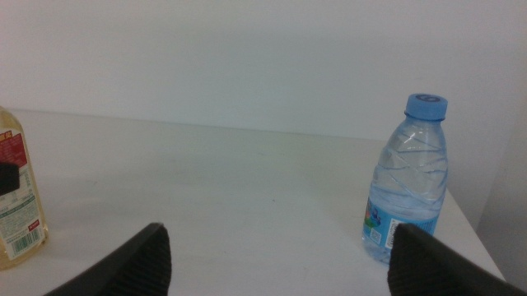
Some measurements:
### How far is the yellow bottle located at (16,197) in front of your fingers, counting only the gripper's forward direction? Roughly is fine.
19 cm

### to reach the yellow bottle located at (16,197) do the jaws go right?
No

